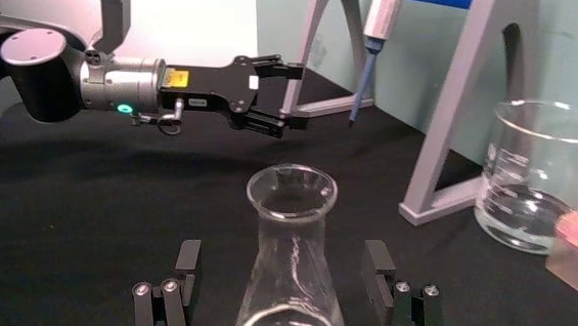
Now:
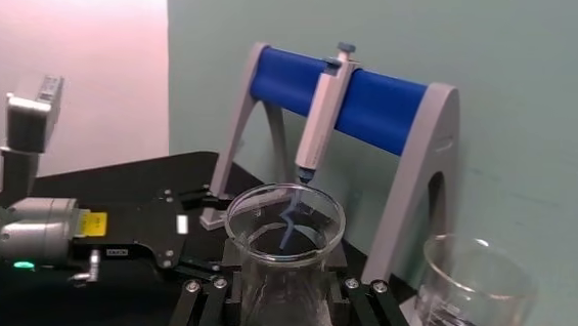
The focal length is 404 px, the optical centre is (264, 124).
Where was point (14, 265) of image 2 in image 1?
[118, 108]
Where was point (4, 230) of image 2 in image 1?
[108, 75]
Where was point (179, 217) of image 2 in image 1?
[251, 77]
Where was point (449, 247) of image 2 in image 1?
[530, 116]
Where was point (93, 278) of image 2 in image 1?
[177, 117]
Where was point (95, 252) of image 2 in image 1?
[179, 100]
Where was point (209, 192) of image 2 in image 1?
[280, 61]
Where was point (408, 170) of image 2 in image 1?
[476, 20]
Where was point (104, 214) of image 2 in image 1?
[186, 72]
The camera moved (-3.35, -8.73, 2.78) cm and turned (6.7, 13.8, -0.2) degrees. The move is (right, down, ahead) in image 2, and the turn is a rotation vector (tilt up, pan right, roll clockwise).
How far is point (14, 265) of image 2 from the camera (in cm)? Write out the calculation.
In image 1: (118, 108)
Lens distortion: small
Corrected for the turn = (118, 108) rotated by (-6.7, -13.8, 0.2) degrees = (-6, 156)
Shift in y = 156 − 265 = -109 px
Pixels from centre = 156 − 124 = 32 px
Depth = (focal length × move down − pixels from centre × move ahead) ÷ shift = (404 × (-8.73) − 32 × 2.78) ÷ (-109) = (-3526.92 − 88.96) ÷ (-109) = -3615.88 ÷ (-109) = 33.2 cm
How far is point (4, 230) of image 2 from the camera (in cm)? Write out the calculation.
In image 1: (108, 75)
Lens distortion: small
Corrected for the turn = (108, 75) rotated by (-6.7, -13.8, 0.2) degrees = (-16, 118)
Shift in y = 118 − 230 = -112 px
Pixels from centre = 118 − 124 = -6 px
Depth = (focal length × move down − pixels from centre × move ahead) ÷ shift = (404 × (-8.73) − (-6) × 2.78) ÷ (-112) = (-3526.92 − (-16.68)) ÷ (-112) = -3510.24 ÷ (-112) = 31.3 cm
